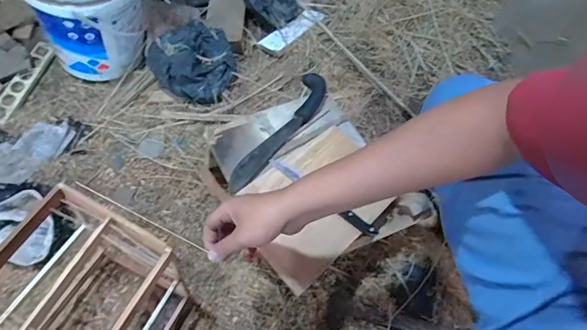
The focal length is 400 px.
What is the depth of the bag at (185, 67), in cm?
114.9
